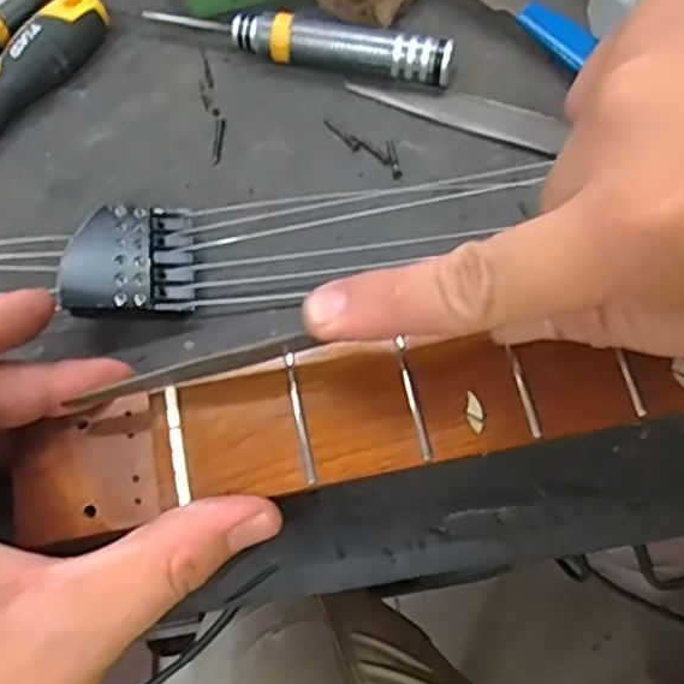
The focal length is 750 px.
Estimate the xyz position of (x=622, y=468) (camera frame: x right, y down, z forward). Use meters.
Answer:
(0.092, 0.042, 0.247)

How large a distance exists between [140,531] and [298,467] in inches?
1.88

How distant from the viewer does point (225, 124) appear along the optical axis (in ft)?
0.992

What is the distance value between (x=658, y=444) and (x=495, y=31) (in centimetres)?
17.8

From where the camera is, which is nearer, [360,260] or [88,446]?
[88,446]

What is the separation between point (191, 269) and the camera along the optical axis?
0.888 ft

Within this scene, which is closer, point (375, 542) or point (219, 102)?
point (375, 542)

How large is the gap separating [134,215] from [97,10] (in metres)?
0.099

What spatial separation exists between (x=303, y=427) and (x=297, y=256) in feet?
0.256

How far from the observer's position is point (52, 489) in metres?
0.232

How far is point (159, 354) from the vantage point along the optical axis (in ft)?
0.881

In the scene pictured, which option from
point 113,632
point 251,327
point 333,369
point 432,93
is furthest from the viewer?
point 432,93

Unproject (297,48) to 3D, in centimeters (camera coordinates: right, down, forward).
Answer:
(-1.8, -11.7, 29.9)

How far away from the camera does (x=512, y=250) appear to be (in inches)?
7.14

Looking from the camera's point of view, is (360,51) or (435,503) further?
(360,51)

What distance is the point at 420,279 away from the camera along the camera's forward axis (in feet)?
0.636

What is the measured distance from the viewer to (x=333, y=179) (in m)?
0.290

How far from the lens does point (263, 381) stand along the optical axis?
0.756ft

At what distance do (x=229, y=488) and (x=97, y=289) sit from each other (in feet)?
0.284

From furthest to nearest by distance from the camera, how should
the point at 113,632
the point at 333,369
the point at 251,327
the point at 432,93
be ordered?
the point at 432,93 → the point at 251,327 → the point at 333,369 → the point at 113,632

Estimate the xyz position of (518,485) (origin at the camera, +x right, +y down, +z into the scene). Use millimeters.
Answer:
(58, 47, 245)

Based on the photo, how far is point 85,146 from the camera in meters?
0.302
